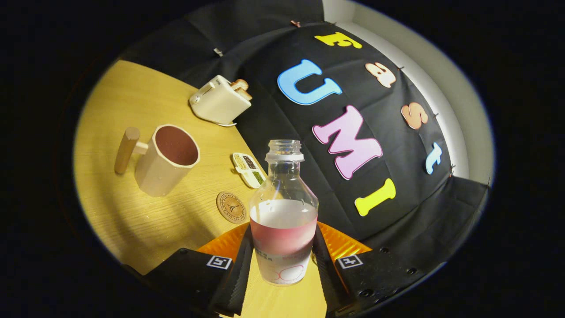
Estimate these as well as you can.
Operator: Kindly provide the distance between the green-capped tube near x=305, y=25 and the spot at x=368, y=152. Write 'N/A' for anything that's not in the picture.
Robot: N/A
Operator: Where in the image do you see the round brown coaster, and how far from the camera (in centimetres)? Write 'N/A' for anything that's not in the picture.
Robot: x=231, y=207, 28.1 cm
Operator: Distance of the spot at x=370, y=90 from the lens?
Robot: 64.6 cm, roughly.
Operator: Does the cream cup lie farther from the camera than the spot at x=403, y=119? Yes or no? Write 'N/A' for anything that's not in the picture.
Robot: No
Operator: Find a cream toaster and give the pixel. Write 'N/A' for anything that's not in the picture.
Robot: x=220, y=100
